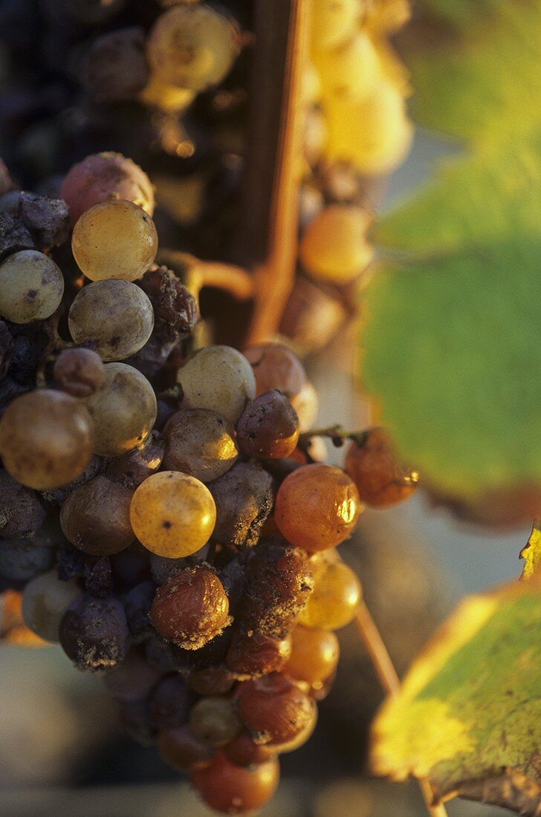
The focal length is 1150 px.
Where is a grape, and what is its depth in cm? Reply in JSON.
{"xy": [121, 410], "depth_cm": 15.0}
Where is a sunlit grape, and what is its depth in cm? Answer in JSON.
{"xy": [114, 241], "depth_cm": 15.6}
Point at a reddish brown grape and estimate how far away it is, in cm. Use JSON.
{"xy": [317, 506], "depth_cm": 16.0}
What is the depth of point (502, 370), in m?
0.156
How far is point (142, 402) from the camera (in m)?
0.153
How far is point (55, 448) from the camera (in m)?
0.140
